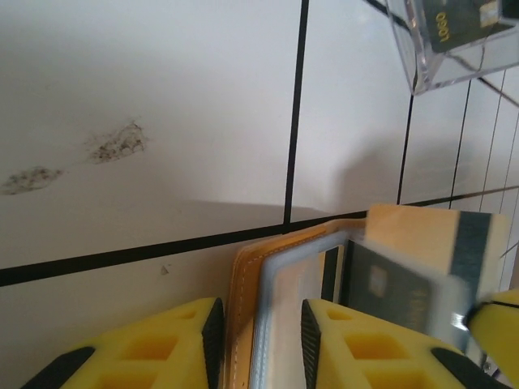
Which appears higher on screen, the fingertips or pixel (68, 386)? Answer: The fingertips
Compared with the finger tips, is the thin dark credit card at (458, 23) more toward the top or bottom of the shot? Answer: Top
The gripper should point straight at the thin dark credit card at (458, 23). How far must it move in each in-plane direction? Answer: Right by 0.100 metres / up by 0.079 metres
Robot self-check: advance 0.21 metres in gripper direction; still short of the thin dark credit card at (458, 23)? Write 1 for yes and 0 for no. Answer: 0
